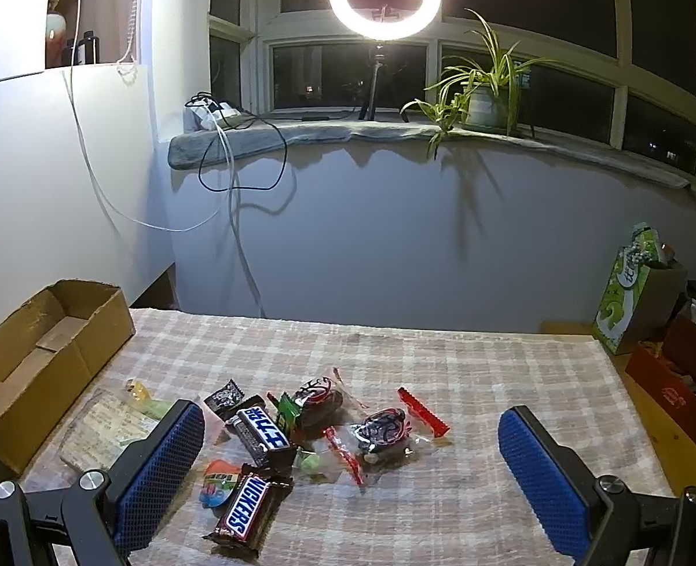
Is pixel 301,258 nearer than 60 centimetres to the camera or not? No
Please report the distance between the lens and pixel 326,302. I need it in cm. 84.4 centimetres
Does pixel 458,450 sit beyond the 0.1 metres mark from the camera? Yes
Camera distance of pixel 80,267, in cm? 51.1 centimetres
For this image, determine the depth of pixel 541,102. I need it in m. 1.137 metres
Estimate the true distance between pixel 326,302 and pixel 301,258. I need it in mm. 123 millimetres
